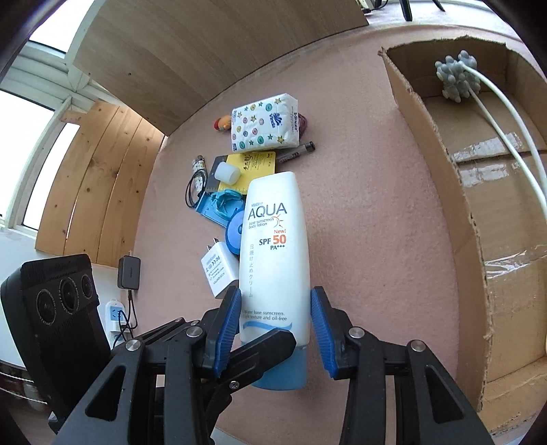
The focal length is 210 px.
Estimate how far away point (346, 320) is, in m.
0.086
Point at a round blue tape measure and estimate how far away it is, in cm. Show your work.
Position in the image: (234, 227)
Edge pixels: (231, 252), (235, 212)
Apparent size = sqrt((235 - 231)**2 + (252 - 212)**2) = 40 px
Actual size ~ 4.1 cm
Distance from the camera = focal length * actual size / apparent size = 210 * 4.1 / 40 = 21.5 cm
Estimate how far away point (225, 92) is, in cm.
36.0
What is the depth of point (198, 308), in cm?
23.6
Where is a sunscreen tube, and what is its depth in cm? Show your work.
Position in the image: (274, 258)
Edge pixels: (239, 281), (309, 280)
Apparent size = sqrt((309 - 239)**2 + (281 - 280)**2) = 70 px
Actual size ~ 4.2 cm
Distance from the camera = focal length * actual size / apparent size = 210 * 4.2 / 70 = 12.6 cm
